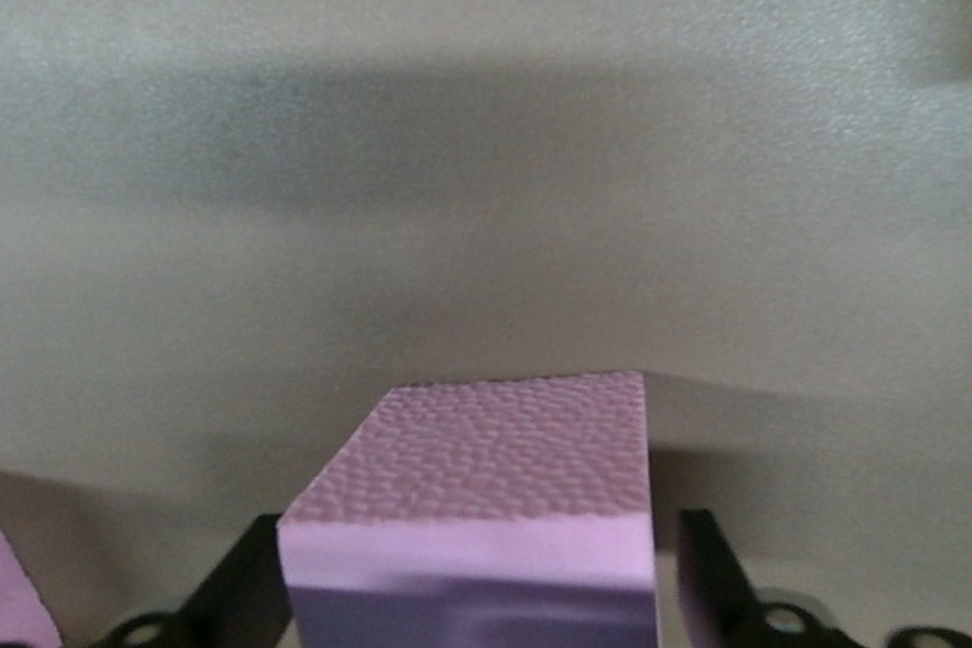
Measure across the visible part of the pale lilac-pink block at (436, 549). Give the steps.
True span: about 6.2 cm
Endpoints: (280, 559), (651, 537)
Apparent span = sqrt((651 - 280)^2 + (559 - 537)^2) = 372 px
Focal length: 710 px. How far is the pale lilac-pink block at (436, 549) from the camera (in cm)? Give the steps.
Depth = focal length * true span / apparent span = 710 * 6.2 / 372 = 11.8 cm
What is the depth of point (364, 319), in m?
0.164
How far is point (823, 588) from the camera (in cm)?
16.6
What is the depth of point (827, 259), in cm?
14.7
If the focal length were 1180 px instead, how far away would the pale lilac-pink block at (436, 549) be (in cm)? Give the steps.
Depth = focal length * true span / apparent span = 1180 * 6.2 / 372 = 19.7 cm
